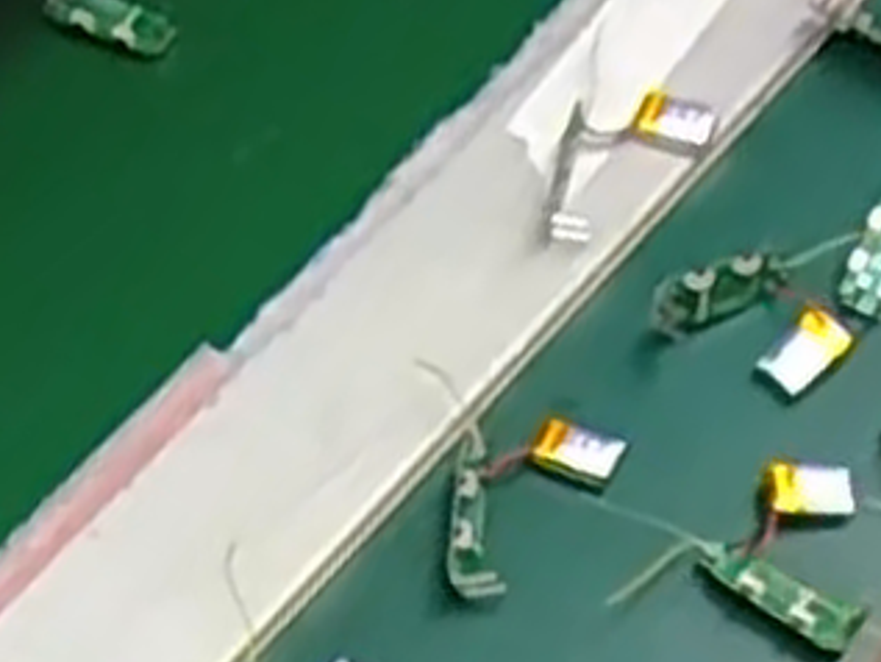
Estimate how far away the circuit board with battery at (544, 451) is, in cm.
35.7
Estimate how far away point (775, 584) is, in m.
0.344
